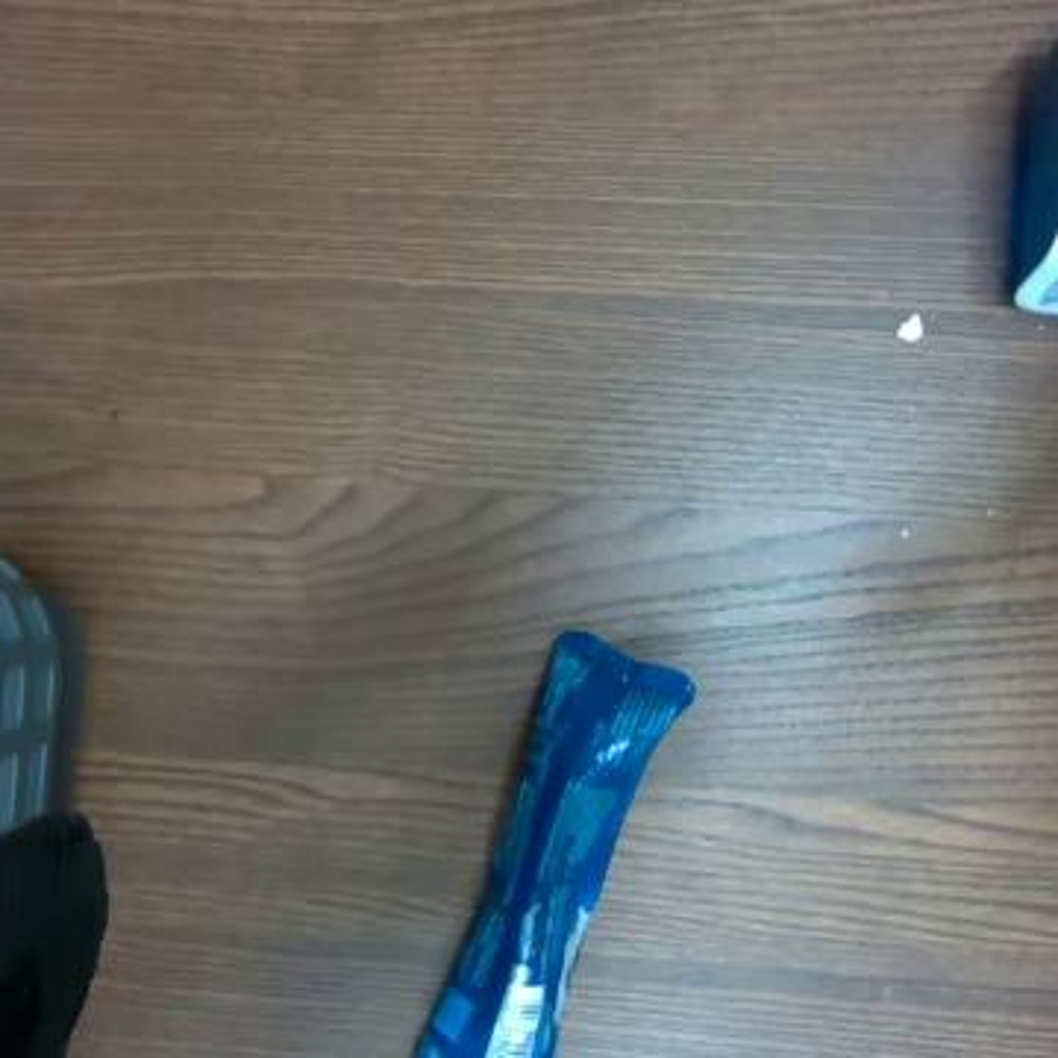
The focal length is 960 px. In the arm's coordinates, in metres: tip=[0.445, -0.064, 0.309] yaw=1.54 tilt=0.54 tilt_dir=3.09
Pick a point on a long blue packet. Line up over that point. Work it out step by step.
Long blue packet: at (618, 700)
Spot straight below the gripper: (579, 680)
Error right in the image ≈ 0.016 m
Error up in the image ≈ -0.007 m
Image right, in the arm's axes = (cos(yaw), sin(yaw)) = (cos(1.54), sin(1.54)) = (0.031, 1.000)
Image up, in the arm's axes = (-sin(yaw), cos(yaw)) = (-1.000, 0.031)
Move = error right × image right + error up × image up = 0.016 × (0.031, 1.000) + (-0.007) × (-1.000, 0.031) = (0.007, 0.016) m
Goal = tip + move = (0.445, -0.064) + (0.007, 0.016) = (0.452, -0.048) m
Length of the move = √(0.007² + 0.016²) = 0.017 m
Lined up to begin with (within 0.02 m)? 0.017 < 0.02, so yes
